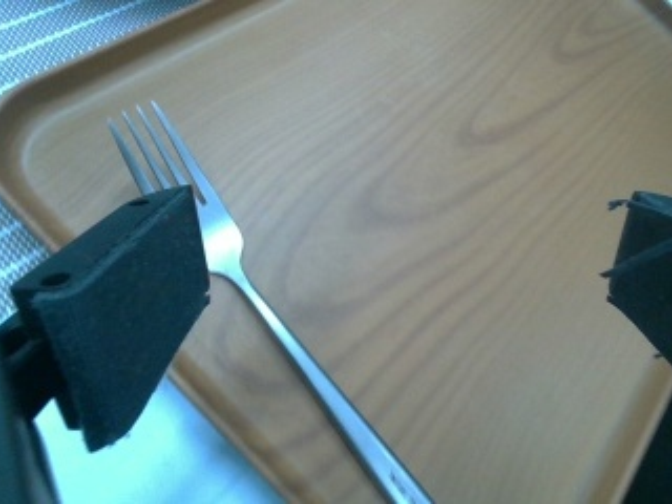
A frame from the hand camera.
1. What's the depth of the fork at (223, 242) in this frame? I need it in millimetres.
Around 178 millimetres.
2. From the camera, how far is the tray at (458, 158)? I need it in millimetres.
Around 217 millimetres.
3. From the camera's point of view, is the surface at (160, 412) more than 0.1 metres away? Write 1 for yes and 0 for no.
1
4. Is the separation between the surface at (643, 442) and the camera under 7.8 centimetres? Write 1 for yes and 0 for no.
0
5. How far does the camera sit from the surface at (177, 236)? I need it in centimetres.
Around 8.7 centimetres.
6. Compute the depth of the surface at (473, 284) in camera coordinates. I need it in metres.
Around 0.195 metres.
